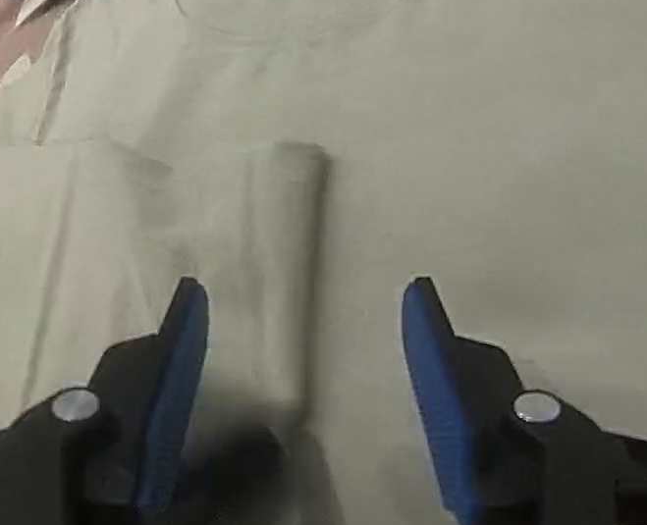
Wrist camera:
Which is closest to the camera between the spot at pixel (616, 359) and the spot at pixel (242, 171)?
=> the spot at pixel (616, 359)
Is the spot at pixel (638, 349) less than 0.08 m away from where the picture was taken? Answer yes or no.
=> no
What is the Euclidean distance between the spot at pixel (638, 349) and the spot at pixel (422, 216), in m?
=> 0.064 m
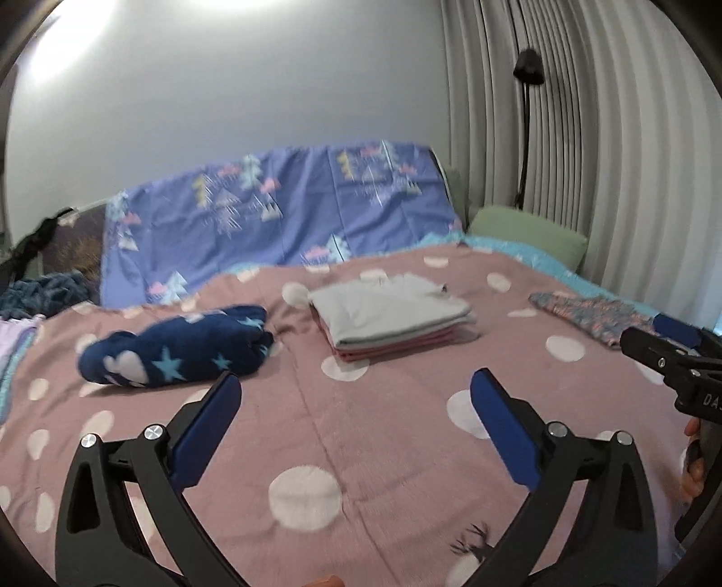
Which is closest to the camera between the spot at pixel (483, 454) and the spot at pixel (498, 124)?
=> the spot at pixel (483, 454)
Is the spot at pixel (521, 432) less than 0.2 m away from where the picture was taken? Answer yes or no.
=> yes
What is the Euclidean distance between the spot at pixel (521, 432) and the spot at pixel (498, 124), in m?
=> 1.424 m
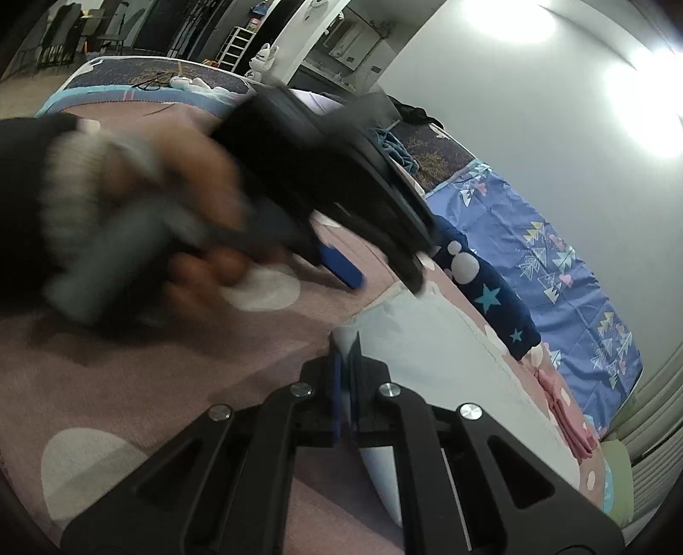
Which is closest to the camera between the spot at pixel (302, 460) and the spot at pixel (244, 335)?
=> the spot at pixel (302, 460)
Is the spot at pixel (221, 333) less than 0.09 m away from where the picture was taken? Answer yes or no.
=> no
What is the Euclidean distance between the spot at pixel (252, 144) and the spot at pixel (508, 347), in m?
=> 0.495 m
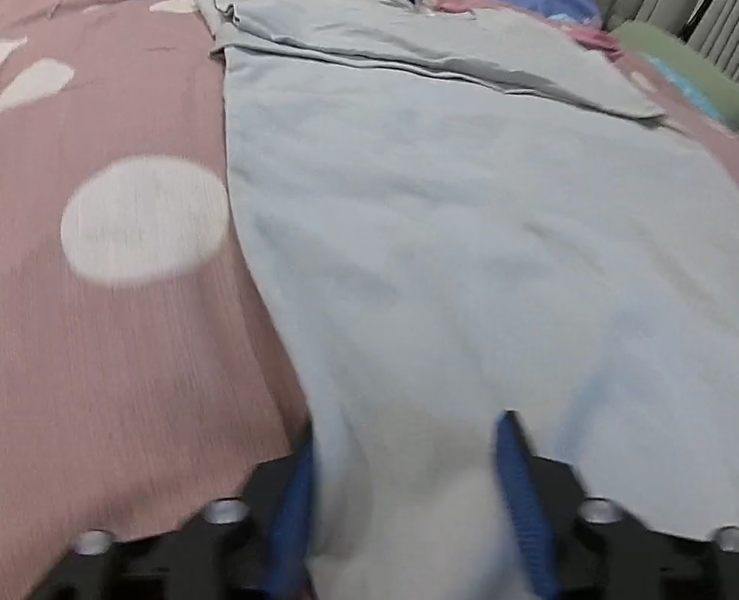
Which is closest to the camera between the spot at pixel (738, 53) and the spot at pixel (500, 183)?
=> the spot at pixel (500, 183)
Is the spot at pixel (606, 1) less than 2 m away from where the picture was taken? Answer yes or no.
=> yes
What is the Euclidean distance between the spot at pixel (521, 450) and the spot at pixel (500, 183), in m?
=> 0.149 m
